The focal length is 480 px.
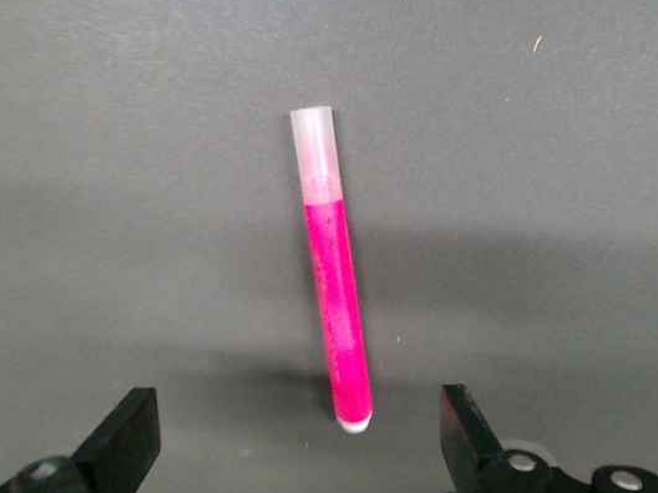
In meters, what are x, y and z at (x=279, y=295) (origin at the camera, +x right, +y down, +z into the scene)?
(-0.021, 0.020, 0.203)

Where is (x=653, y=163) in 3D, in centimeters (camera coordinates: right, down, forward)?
(12.8, -3.3, 18.8)

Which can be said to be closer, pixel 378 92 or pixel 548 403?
pixel 378 92

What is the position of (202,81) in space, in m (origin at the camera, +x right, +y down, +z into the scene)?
(-0.048, -0.063, 0.183)

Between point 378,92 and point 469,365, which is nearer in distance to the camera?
point 378,92

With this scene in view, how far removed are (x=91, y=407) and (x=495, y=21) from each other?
232 mm

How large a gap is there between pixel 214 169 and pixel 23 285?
9.6 centimetres

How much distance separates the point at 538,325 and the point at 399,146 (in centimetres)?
9.7

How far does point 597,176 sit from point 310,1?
0.130m

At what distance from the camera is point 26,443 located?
0.721ft

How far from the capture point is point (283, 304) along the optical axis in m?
0.204

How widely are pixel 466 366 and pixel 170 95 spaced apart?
165 millimetres

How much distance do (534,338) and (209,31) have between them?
0.180m

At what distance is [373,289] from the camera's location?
0.202 m

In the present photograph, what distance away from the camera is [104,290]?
203mm

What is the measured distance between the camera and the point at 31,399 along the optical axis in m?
0.215

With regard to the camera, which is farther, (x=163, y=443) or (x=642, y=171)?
(x=163, y=443)

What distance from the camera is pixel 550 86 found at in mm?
182

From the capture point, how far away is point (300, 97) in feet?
0.604

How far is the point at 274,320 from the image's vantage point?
0.673 feet

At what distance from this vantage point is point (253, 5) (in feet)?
0.579
